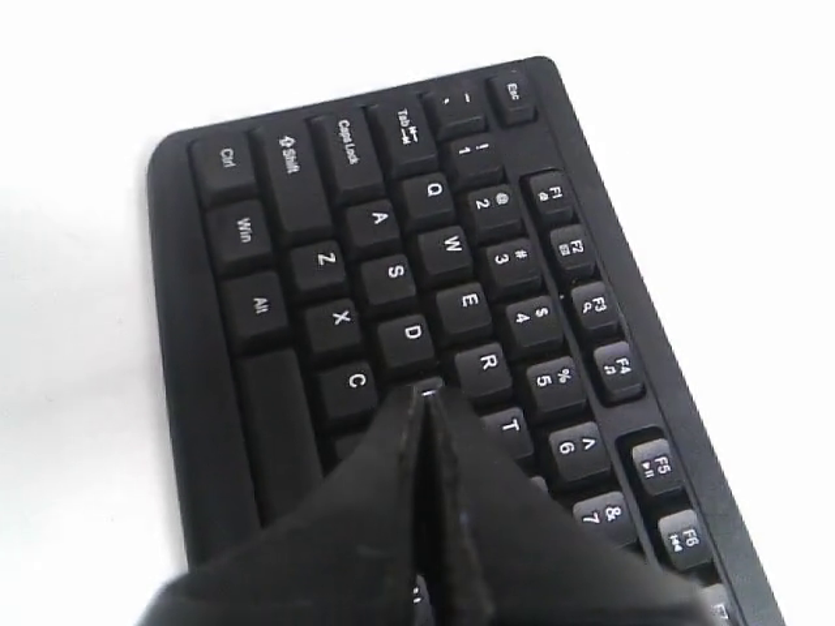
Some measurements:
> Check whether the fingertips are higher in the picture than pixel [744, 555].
yes
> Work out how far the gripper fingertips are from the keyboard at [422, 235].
9.0 centimetres
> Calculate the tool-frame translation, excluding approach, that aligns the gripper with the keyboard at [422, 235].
right by 0.1 centimetres, then up by 2.0 centimetres
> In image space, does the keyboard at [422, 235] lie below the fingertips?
no
